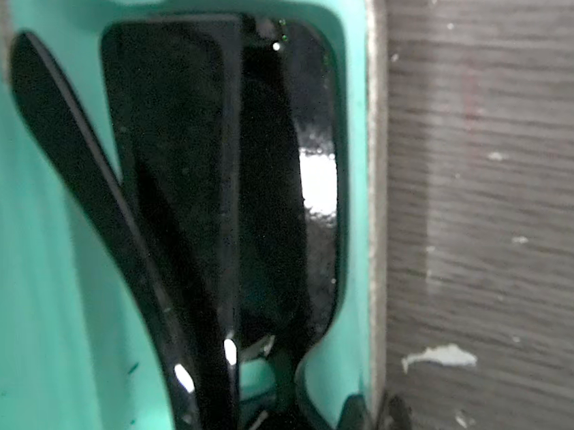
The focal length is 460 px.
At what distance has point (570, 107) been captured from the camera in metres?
0.064

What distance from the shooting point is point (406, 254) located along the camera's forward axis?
0.089 m

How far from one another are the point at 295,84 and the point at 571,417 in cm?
7.8

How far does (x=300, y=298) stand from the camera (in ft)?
0.299

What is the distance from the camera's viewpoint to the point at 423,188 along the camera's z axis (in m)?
0.082

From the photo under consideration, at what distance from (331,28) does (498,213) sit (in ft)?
0.137

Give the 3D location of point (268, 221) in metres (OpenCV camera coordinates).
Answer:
(-0.003, 0.001, 0.089)

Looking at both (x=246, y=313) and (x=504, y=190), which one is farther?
(x=246, y=313)

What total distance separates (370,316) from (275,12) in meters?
0.052

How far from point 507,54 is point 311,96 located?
3.4cm

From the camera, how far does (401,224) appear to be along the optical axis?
87 millimetres

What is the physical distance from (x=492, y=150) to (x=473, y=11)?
22 millimetres

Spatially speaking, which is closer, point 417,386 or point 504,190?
point 504,190

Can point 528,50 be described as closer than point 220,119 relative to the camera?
Yes

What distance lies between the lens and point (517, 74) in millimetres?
67

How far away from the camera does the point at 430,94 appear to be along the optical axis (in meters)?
0.075

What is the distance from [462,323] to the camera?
87 mm

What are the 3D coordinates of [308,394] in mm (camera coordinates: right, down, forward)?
(6, 33, 99)

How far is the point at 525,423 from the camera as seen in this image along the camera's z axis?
87 mm

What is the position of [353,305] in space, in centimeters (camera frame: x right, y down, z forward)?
(1.3, 1.5, 8.6)
